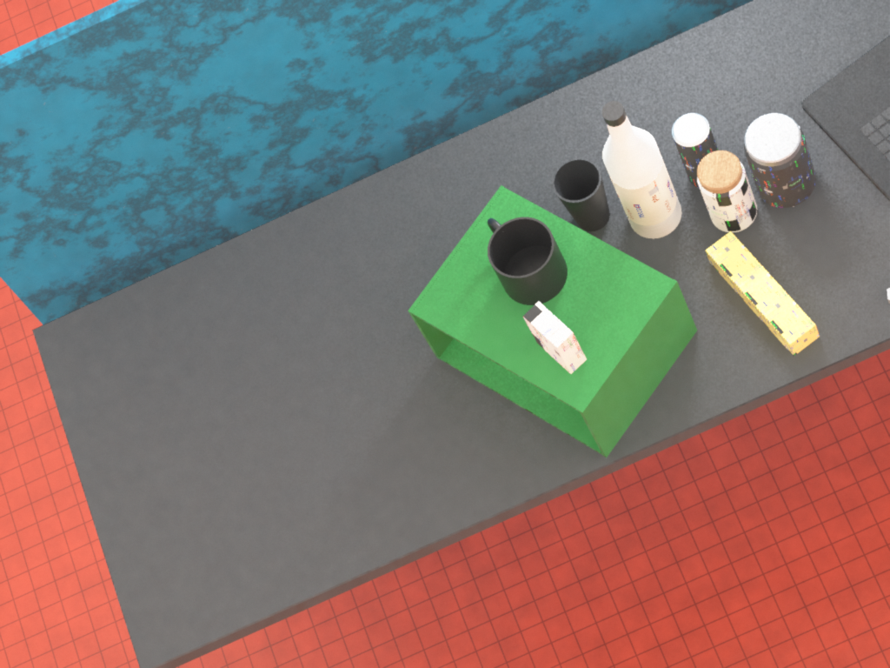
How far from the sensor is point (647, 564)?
4745 millimetres

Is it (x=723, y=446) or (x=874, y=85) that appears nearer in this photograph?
(x=874, y=85)

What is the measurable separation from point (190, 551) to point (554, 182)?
729 mm

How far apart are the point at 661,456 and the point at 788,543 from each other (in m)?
0.279

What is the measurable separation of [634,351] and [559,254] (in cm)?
16.5

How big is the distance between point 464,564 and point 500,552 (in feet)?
0.216

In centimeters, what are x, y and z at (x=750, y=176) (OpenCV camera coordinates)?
(43.4, -22.4, 395.5)

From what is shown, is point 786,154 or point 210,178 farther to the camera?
point 210,178

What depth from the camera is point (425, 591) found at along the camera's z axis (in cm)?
483.1

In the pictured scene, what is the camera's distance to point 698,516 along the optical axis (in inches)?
187.39

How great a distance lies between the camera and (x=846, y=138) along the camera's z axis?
12.885 ft

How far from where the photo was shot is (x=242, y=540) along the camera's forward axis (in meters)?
3.915

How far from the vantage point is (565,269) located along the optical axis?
377.4 centimetres

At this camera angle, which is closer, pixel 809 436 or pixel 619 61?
pixel 619 61

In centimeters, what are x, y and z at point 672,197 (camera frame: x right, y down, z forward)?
(31.8, -19.0, 389.8)

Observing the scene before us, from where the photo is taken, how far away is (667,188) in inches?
152.23

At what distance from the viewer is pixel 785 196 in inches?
152.79

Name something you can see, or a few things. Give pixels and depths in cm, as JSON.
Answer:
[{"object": "jar", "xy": [780, 160], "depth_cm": 380.0}, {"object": "bottle", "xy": [639, 176], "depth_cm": 379.2}]
